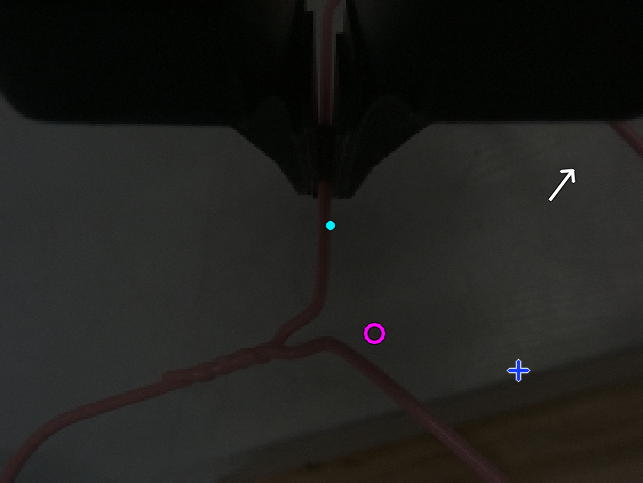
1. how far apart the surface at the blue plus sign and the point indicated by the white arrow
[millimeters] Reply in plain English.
About 89 millimetres, straight-line.
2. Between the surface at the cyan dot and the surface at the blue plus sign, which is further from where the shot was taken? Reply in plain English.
Farther: the surface at the cyan dot
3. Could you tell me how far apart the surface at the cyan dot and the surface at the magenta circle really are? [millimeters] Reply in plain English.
Around 57 millimetres, point to point.
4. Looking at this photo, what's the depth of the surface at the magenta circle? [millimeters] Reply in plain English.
About 184 millimetres from the camera.
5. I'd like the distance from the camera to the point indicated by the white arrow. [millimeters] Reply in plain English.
About 171 millimetres.
